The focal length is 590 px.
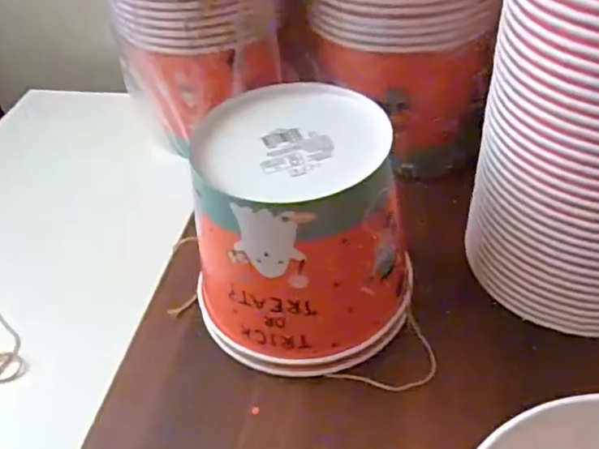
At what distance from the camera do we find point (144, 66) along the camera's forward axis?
1.846ft

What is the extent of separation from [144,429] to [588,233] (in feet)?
1.113

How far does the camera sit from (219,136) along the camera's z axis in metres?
0.395

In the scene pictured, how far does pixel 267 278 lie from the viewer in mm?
370

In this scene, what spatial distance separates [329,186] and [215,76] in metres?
0.241

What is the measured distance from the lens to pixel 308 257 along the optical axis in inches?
14.11

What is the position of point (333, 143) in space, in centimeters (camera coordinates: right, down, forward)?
(2.2, -5.3, 38.6)

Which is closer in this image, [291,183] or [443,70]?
[291,183]

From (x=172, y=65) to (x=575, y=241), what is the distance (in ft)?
1.211

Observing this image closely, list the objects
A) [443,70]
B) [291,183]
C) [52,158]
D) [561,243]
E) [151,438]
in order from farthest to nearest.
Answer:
[52,158]
[443,70]
[561,243]
[151,438]
[291,183]

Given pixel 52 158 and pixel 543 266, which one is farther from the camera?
pixel 52 158

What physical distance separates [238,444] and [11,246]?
288 millimetres

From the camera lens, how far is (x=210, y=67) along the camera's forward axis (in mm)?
532

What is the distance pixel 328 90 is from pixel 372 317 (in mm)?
165

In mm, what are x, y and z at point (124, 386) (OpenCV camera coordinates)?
(-126, 117, 427)

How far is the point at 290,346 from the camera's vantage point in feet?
1.316

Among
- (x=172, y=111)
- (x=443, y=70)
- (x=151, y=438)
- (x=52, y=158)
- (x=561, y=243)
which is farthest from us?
(x=52, y=158)

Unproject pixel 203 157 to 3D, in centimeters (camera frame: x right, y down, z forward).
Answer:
(-6.1, -4.2, 37.6)

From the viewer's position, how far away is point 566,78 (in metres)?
0.373

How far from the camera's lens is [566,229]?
432 millimetres

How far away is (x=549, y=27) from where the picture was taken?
361 millimetres

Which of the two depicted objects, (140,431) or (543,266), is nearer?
(140,431)

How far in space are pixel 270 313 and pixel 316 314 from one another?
0.030m
